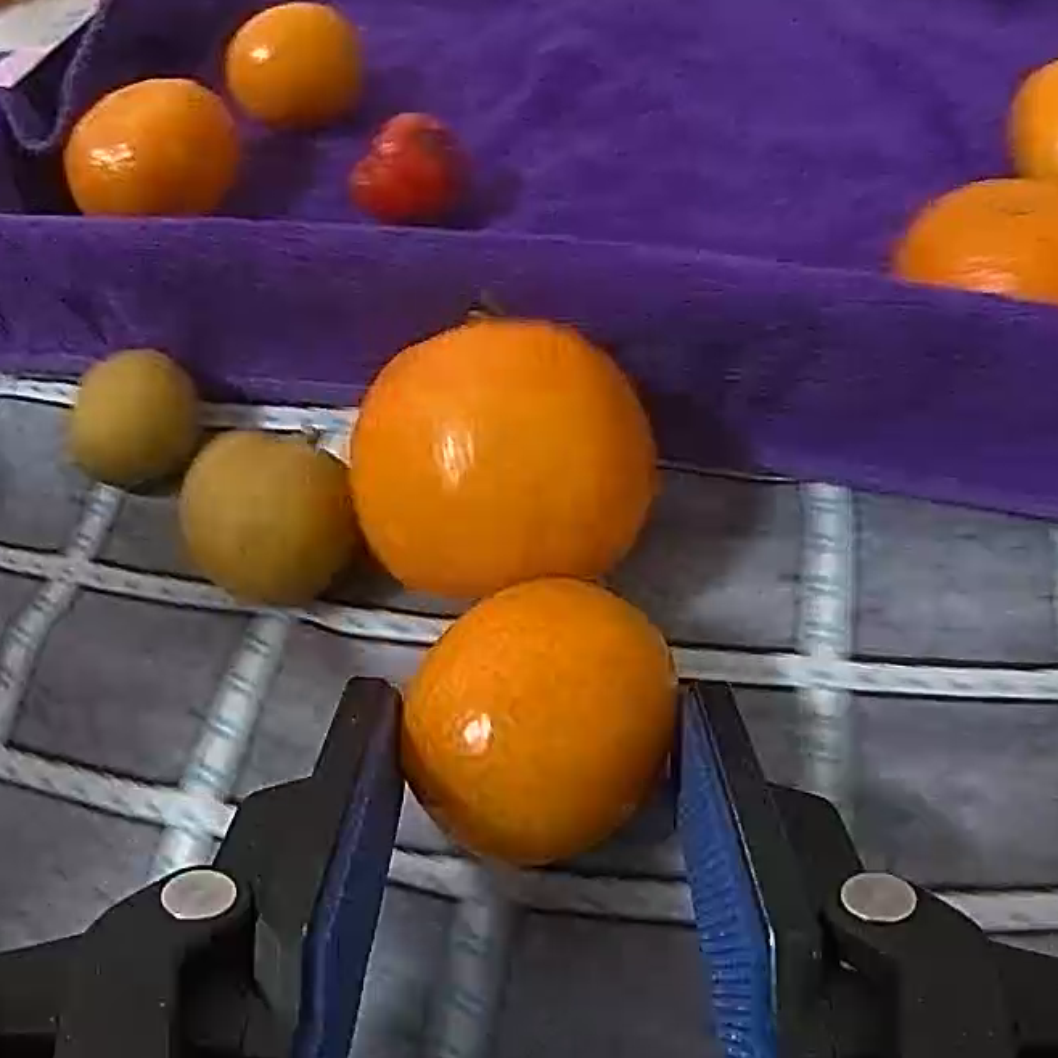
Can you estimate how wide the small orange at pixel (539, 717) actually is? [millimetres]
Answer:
34 mm
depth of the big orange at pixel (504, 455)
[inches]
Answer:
5.1 in
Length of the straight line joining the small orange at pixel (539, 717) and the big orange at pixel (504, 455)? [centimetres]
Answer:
3.7 cm
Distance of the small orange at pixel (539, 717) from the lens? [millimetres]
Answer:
106 mm
